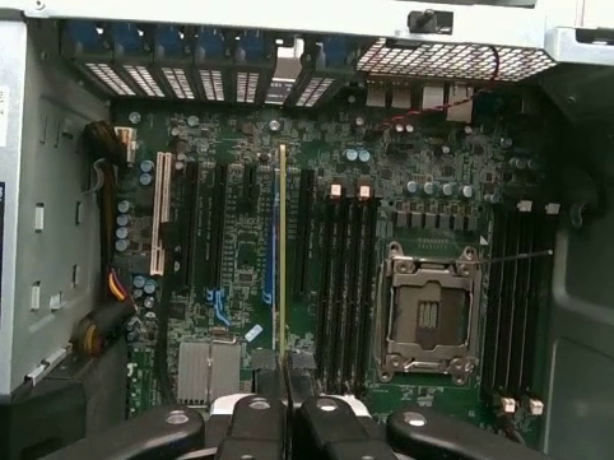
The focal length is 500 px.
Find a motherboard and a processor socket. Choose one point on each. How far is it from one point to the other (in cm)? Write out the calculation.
Motherboard: at (370, 240), depth ≈ 36.1 cm
Processor socket: at (429, 297), depth ≈ 36.2 cm
Offset across the image ≈ 6.1 cm
Depth offset = 36.2 - 36.1 = 0.1 cm
Distance = √(offset across the image² + depth offset²) = √(6.1² + 0.1²) = 6.1 cm
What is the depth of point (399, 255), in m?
0.363
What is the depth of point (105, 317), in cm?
29.4
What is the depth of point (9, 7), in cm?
20.8
